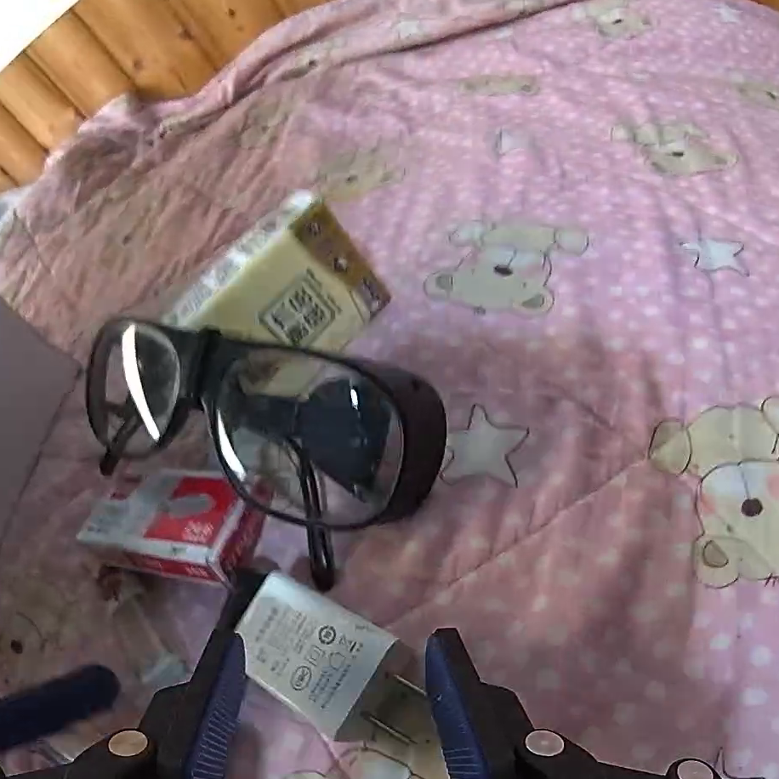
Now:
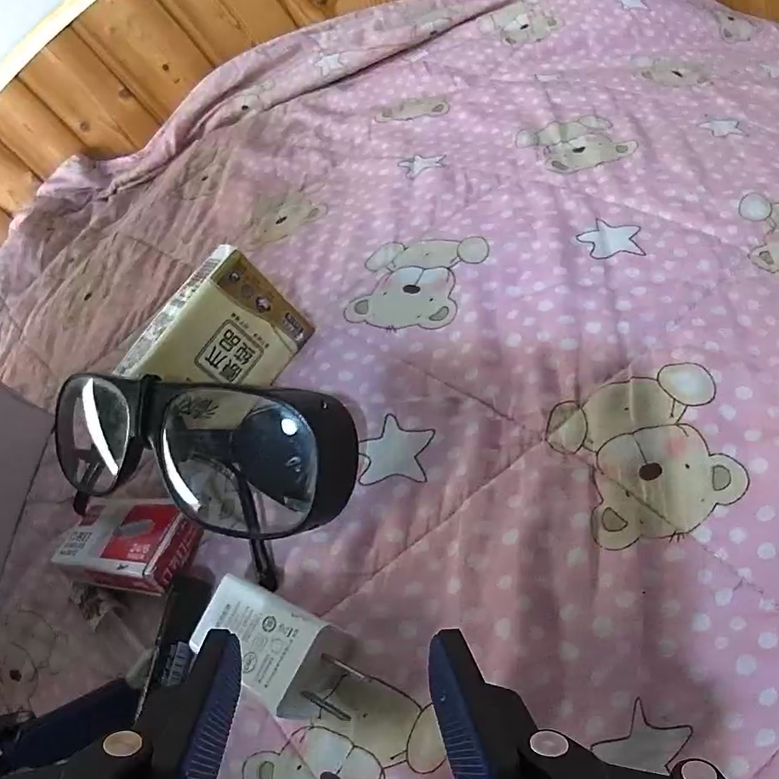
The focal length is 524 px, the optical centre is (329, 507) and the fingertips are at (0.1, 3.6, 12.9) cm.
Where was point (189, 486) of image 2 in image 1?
[239, 458]
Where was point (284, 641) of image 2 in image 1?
[346, 656]
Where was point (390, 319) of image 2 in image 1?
[479, 299]
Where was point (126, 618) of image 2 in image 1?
[146, 605]
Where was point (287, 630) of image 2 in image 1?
[349, 644]
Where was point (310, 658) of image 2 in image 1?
[376, 678]
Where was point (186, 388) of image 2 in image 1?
[248, 347]
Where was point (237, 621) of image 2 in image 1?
[287, 627]
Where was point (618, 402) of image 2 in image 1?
[723, 428]
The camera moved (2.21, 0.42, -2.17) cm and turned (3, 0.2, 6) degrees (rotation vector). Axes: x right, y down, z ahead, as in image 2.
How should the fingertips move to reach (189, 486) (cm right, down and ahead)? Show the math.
Same point in image 1: (239, 458)
Lens distortion: too large to triangulate
Depth ≈ 18.4 cm
Right of the camera ≈ -5.1 cm
Down from the camera ≈ -0.7 cm
From the fingertips = (right, down, depth) - fingertips = (-5.1, -0.7, 18.4) - (0.1, 3.6, 12.9) = (-5.2, -4.3, 5.5) cm
Is that point where the fingertips would close? no
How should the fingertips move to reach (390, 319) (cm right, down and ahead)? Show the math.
Same point in image 1: (479, 299)
Lens distortion: too large to triangulate
Depth ≈ 20.5 cm
Right of the camera ≈ 2.5 cm
Down from the camera ≈ -7.7 cm
From the fingertips = (right, down, depth) - fingertips = (2.5, -7.7, 20.5) - (0.1, 3.6, 12.9) = (2.4, -11.3, 7.6) cm
Is that point where the fingertips would close? no
